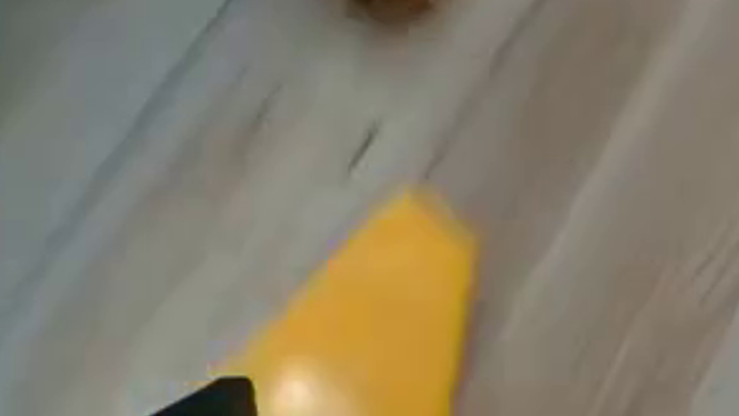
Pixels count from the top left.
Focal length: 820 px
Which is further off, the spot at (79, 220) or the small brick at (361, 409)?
the spot at (79, 220)

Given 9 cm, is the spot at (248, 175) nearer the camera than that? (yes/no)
no

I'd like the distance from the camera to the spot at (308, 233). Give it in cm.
19.0 cm

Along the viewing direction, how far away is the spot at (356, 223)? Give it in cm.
19.0 cm

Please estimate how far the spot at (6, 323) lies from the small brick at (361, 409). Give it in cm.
9.2 cm

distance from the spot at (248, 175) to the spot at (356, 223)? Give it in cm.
2.9 cm

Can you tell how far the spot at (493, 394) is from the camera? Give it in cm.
17.1 cm

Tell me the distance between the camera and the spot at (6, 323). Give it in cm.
18.7 cm

